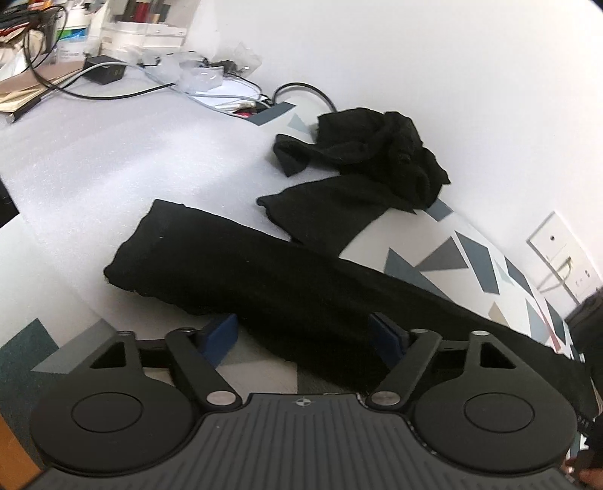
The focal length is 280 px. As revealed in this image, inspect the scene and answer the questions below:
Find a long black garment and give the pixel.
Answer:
[301,286]

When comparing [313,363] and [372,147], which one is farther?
[372,147]

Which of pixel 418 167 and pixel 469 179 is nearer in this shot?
pixel 418 167

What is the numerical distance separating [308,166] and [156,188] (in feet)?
0.623

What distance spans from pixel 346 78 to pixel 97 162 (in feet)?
1.486

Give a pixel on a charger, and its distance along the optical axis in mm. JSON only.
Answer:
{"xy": [105, 71], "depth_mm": 279}

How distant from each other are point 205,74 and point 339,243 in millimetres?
419

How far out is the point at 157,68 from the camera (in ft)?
1.223

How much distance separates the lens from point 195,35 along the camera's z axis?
49.7 centimetres

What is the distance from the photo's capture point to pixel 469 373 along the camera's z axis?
0.063 m

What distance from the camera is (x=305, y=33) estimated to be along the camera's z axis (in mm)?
436

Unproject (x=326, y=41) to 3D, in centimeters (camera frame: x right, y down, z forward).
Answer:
(4.6, -39.8, 43.4)

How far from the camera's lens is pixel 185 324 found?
5.93 inches

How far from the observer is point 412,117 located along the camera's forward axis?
0.455 meters

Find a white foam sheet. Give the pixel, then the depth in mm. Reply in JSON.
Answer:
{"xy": [94, 150], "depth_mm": 202}

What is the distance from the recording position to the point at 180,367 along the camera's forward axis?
0.237 ft

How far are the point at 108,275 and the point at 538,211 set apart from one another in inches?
26.52

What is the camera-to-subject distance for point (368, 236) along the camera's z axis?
0.297 metres

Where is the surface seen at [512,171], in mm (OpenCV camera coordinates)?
(407, -148, 419)

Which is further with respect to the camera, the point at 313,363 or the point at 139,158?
the point at 139,158
